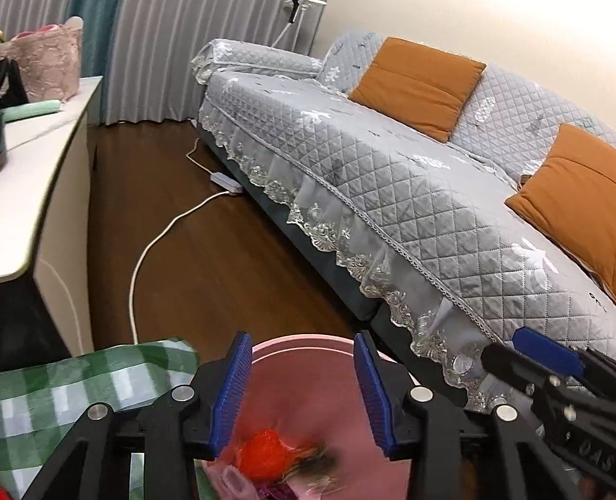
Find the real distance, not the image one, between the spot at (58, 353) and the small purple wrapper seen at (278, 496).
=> 38.3 centimeters.
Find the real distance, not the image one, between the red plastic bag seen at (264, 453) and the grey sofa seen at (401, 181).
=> 49.5 centimeters.
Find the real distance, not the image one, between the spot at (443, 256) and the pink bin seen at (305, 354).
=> 28.8 centimeters.
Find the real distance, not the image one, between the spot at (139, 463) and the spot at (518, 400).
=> 51.1 centimeters.
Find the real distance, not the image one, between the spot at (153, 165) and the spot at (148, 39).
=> 97.0 centimeters.
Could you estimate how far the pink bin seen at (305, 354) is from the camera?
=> 31.5 centimeters.
